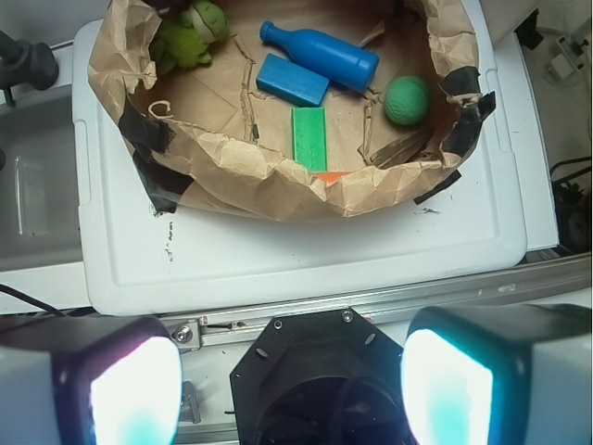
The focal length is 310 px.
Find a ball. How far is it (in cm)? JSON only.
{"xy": [407, 99], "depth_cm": 24.8}
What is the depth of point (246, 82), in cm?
28.5
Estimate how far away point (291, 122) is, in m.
0.28
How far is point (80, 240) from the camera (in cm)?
27.9
